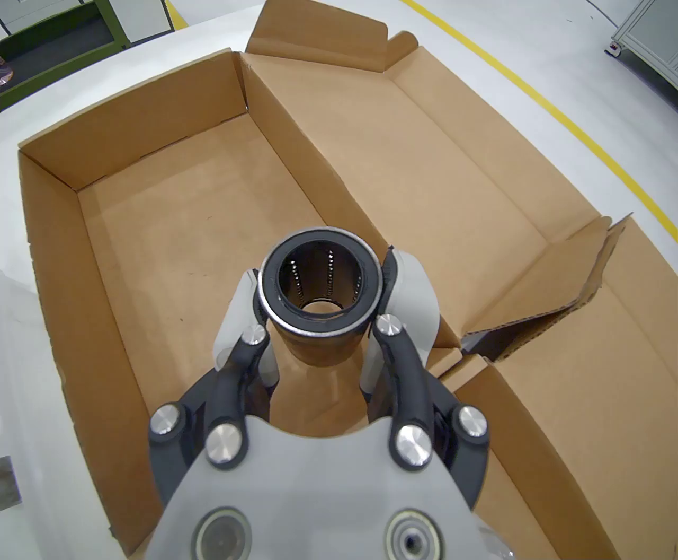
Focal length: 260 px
1. Please verify whether the lens is less than 30 cm from pixel x=588, y=295.
Yes.
2. I'd like to know which is nearer the camera: pixel x=493, y=156 or pixel x=247, y=36.
Pixel x=493, y=156.
3. How far is pixel x=554, y=356 away from pixel x=528, y=327 in centimeters?
5.2 cm.
4. If I'm looking through this camera, how far away is pixel x=493, y=331 in centimeters?
14.5 cm.
5. For this image, determine the depth of pixel x=528, y=327. Report lengths in centimeters.
13.5 cm.
6. What's the camera depth reading for pixel x=577, y=194 in centimeters?
25.6 cm.
